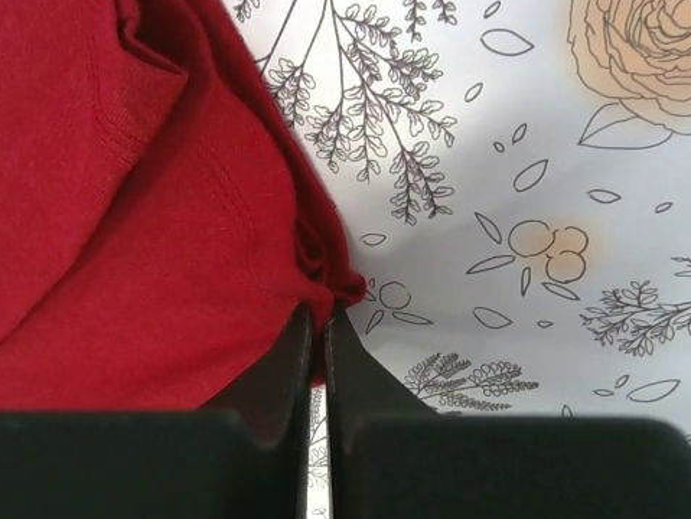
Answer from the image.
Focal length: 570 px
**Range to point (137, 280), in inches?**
6 inches

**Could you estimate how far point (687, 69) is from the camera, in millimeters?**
103 millimeters

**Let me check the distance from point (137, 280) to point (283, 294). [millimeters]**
46 millimeters

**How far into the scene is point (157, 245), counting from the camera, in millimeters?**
155 millimeters

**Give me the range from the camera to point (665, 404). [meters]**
0.13 meters

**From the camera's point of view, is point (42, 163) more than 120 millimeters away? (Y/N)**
Y

